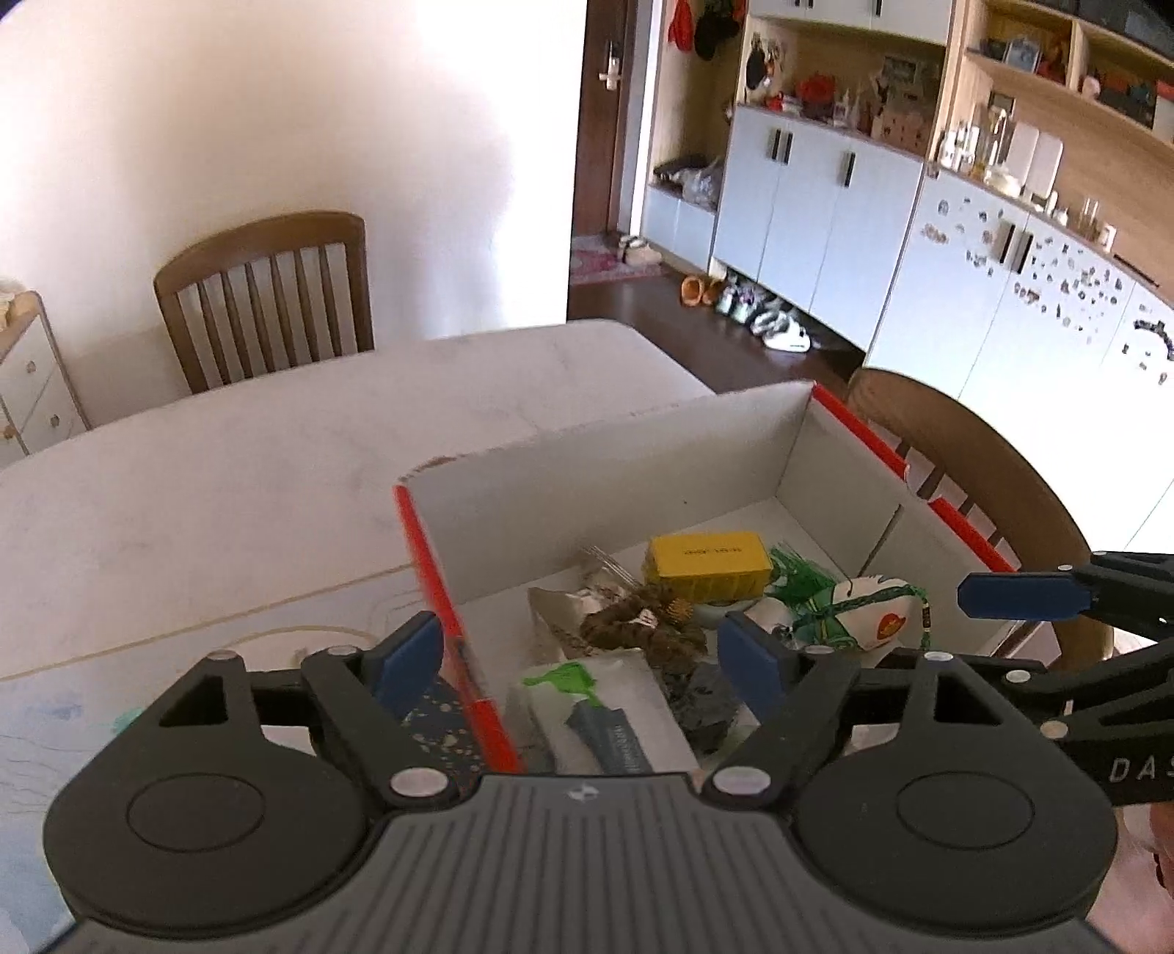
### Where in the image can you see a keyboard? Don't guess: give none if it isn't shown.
none

### Locate a yellow carton with one point. Don't guess: give none if it isn't shown.
column 709, row 562

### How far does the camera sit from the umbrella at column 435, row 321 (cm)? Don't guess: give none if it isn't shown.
none

### Locate the table with one point. Don't guess: give none if it isn't shown.
column 282, row 489

